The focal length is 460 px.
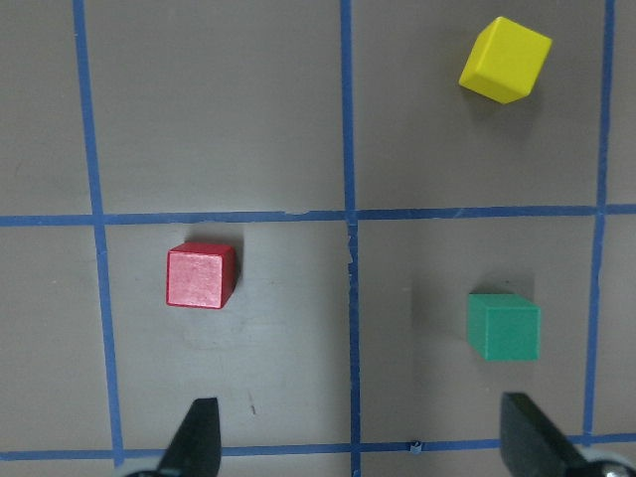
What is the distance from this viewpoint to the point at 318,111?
16.83 inches

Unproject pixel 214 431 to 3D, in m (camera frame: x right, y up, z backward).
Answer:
(-0.032, -0.058, -0.140)

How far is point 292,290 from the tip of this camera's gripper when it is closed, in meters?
0.292

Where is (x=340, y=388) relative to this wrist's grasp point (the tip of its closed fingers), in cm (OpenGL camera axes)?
(0.7, -9.1, -30.4)

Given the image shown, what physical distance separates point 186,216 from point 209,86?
121 millimetres

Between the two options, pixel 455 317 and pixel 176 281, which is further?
pixel 455 317

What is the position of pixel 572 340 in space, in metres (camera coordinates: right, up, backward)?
(0.254, -0.101, -0.463)

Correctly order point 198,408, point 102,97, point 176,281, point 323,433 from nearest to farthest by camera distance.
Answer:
point 198,408 → point 176,281 → point 102,97 → point 323,433

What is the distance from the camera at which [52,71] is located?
41.7 centimetres

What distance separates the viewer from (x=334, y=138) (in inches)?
16.97

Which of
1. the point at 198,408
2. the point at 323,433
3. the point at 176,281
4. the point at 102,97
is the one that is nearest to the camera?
the point at 198,408

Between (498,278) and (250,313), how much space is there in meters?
0.245

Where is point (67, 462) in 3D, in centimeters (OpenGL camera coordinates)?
(-25.9, -22.7, -46.8)

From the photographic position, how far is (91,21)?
41.2 centimetres

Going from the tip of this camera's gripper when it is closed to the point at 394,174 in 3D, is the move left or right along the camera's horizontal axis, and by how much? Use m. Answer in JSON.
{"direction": "right", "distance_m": 0.057}

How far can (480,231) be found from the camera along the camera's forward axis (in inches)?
17.56

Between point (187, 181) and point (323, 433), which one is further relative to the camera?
point (323, 433)

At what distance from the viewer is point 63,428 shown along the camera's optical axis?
463mm

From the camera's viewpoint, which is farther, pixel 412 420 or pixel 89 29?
pixel 412 420

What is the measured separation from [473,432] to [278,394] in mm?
204

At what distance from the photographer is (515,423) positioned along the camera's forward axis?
134mm

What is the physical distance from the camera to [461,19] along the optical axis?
0.420m

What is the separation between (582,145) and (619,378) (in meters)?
0.240

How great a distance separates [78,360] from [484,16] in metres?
0.507

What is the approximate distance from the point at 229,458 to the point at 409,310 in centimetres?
23.9

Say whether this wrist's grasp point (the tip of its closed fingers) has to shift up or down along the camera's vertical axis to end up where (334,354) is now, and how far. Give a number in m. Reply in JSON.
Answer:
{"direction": "down", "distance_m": 0.056}

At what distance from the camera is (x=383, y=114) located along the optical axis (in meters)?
0.429
